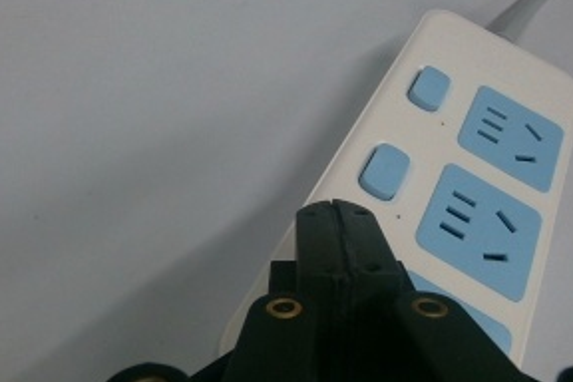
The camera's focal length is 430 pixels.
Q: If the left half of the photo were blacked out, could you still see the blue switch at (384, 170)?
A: yes
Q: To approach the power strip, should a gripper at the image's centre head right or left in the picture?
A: right
